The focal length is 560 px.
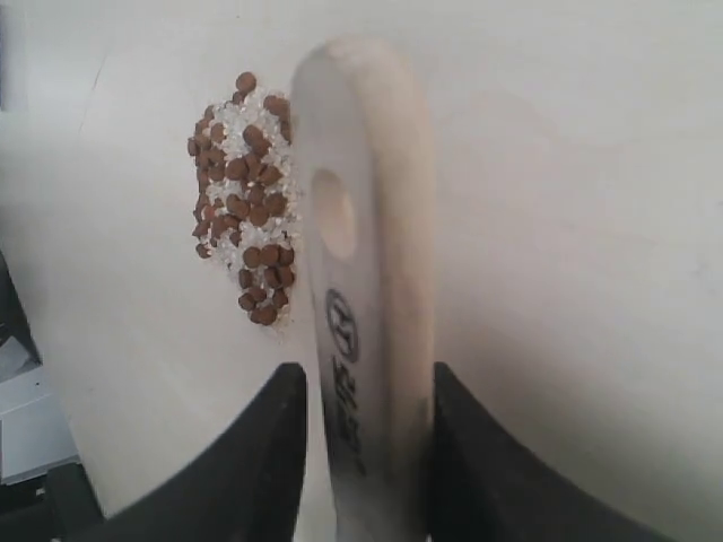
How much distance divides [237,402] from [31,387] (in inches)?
49.39

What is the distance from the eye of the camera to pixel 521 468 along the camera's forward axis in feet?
0.258

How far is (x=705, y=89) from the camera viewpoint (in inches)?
3.71

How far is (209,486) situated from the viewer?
0.073 meters

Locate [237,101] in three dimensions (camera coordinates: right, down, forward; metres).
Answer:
(-0.050, -0.060, 0.227)

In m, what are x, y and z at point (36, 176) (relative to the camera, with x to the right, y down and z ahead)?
(-0.385, -0.087, 0.670)

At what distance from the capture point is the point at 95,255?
0.450 metres

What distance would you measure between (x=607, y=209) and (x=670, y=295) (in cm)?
2.0

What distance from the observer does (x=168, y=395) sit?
1.061 feet

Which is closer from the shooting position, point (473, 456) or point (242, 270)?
point (473, 456)

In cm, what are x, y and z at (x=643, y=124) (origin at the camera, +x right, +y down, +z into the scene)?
(5.2, -2.3, 10.3)

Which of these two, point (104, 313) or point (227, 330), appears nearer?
point (227, 330)

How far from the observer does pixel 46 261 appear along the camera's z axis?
0.639 metres

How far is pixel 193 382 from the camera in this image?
11.47 inches

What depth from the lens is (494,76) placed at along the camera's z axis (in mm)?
129

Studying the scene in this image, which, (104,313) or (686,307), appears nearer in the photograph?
(686,307)

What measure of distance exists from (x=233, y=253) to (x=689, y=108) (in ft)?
0.551

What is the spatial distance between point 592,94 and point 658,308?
4.3 cm

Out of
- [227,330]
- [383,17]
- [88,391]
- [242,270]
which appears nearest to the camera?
[383,17]

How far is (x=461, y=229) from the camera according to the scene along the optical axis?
0.457ft

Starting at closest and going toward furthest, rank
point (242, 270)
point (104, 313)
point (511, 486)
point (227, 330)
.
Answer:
point (511, 486) < point (242, 270) < point (227, 330) < point (104, 313)

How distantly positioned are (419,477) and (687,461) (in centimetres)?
4.8

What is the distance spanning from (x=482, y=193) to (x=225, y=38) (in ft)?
0.522
